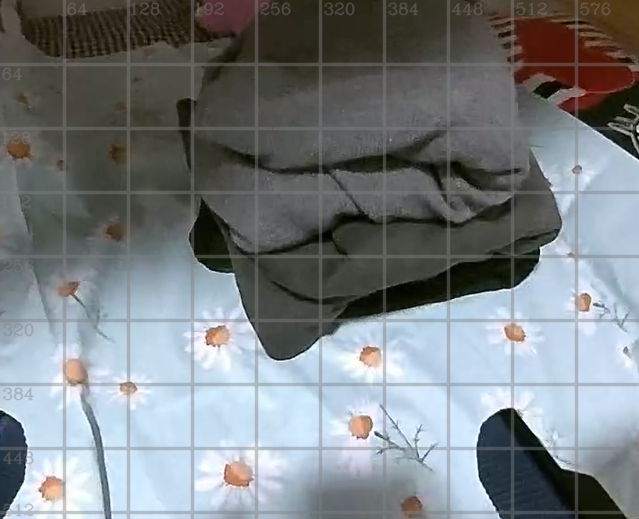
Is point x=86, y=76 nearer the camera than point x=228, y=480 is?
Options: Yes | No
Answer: No
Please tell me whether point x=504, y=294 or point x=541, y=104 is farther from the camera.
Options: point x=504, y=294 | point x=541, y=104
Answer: point x=541, y=104
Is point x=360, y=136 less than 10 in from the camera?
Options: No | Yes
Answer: No
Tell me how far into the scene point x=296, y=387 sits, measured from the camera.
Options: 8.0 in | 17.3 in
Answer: 17.3 in
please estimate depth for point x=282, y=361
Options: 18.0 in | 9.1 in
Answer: 18.0 in
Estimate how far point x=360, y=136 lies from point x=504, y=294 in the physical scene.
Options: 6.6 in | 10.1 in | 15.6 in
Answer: 10.1 in
